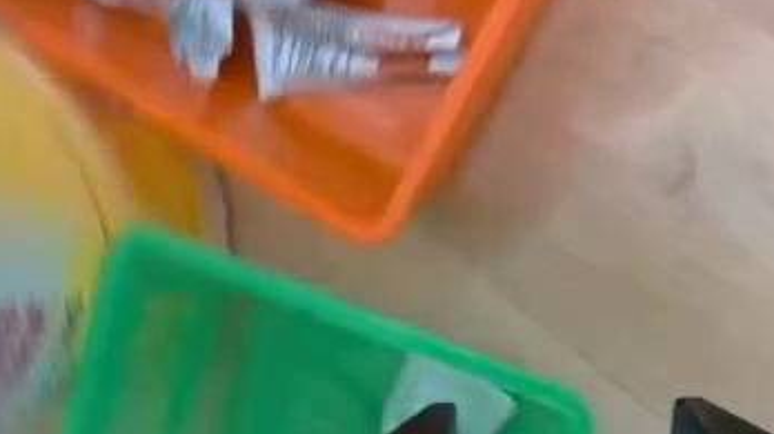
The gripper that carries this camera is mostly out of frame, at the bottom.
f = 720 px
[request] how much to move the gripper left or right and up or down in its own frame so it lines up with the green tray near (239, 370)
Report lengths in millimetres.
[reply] Left by 87 millimetres / down by 39 millimetres.
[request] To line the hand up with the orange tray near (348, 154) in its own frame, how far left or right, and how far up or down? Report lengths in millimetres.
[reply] Left by 51 millimetres / up by 24 millimetres.
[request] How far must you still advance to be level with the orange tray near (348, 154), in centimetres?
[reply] 10.7 centimetres.
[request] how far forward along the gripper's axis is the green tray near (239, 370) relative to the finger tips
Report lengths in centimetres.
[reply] 9.9 centimetres.
